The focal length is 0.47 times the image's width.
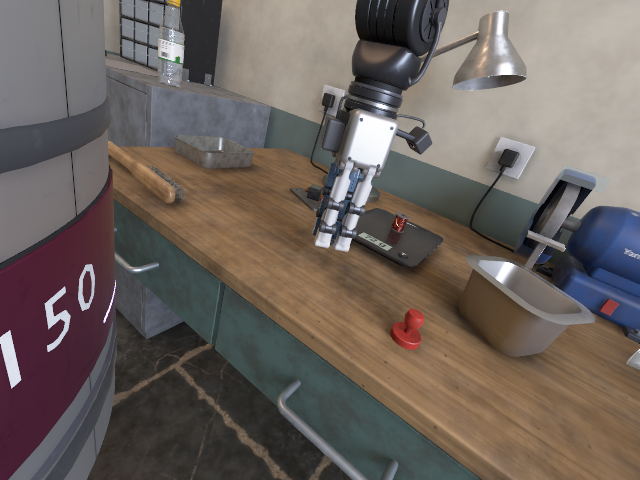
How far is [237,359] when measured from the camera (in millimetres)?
433

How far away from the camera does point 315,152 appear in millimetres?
1105

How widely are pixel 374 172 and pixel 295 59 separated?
0.900 metres

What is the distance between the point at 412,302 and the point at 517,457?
204 mm

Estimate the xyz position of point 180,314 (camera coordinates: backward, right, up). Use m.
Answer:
(-0.492, -0.222, -0.118)

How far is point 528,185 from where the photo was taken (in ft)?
2.562

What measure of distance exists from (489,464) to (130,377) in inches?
44.79

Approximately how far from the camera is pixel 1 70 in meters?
0.079

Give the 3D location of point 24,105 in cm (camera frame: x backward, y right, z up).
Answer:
(-8.8, -8.4, 3.8)

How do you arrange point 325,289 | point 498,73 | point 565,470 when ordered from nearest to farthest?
point 565,470 → point 325,289 → point 498,73

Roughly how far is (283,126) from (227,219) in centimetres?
75.1

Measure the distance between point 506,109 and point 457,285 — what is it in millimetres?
523

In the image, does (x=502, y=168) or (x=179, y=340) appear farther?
(x=179, y=340)

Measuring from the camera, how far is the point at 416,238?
62.3 cm

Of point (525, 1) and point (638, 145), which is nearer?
point (638, 145)

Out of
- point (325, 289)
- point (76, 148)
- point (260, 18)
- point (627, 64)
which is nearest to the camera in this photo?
point (76, 148)

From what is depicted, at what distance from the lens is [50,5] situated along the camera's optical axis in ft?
0.295

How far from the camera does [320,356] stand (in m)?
0.337

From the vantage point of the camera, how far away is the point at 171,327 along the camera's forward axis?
4.161 feet

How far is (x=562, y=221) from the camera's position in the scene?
557 mm

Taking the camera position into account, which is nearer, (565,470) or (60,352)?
(60,352)

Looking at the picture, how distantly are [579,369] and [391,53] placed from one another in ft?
1.495

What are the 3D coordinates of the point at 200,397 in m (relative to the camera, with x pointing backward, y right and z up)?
(-1.044, -0.403, -0.531)
